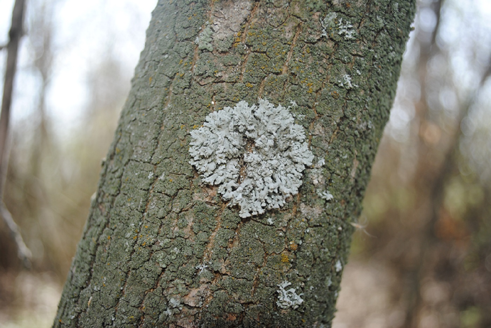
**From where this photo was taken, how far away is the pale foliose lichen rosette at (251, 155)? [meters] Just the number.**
0.165

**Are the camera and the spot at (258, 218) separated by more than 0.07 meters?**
yes

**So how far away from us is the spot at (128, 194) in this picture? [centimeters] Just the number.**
17.3

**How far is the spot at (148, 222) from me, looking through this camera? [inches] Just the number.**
6.5

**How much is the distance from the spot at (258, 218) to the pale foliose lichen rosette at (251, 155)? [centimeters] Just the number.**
3.2

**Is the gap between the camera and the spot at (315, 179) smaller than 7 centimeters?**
no

